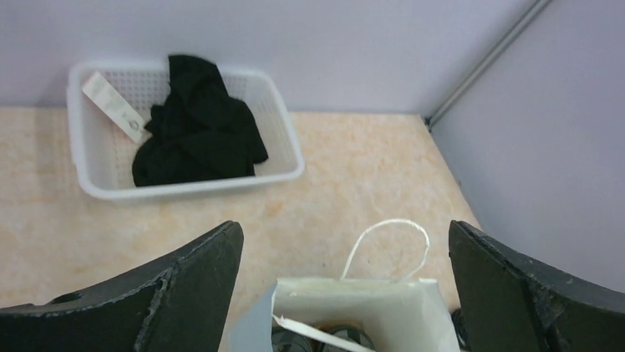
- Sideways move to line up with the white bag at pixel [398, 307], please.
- Right: 0.074 m.
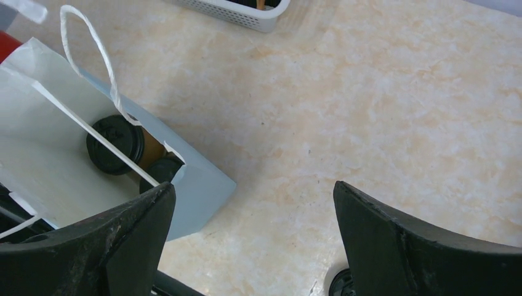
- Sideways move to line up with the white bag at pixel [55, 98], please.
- Left: 0.219 m.
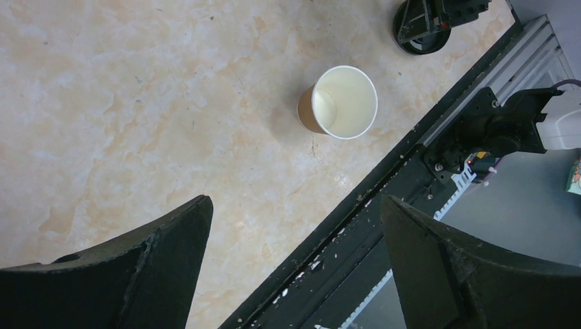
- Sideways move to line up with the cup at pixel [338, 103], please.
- Right: 0.063 m.
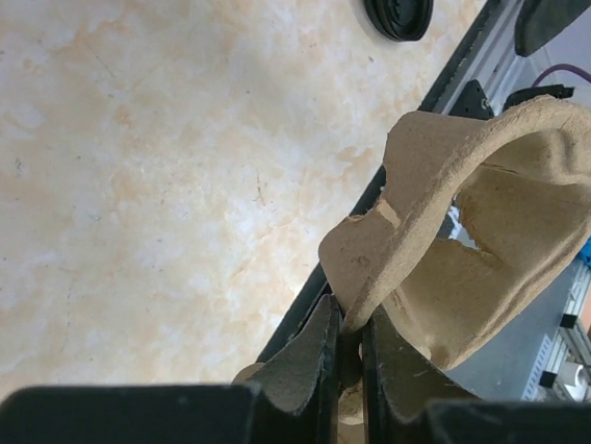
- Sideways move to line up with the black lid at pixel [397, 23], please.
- Right: 0.048 m.
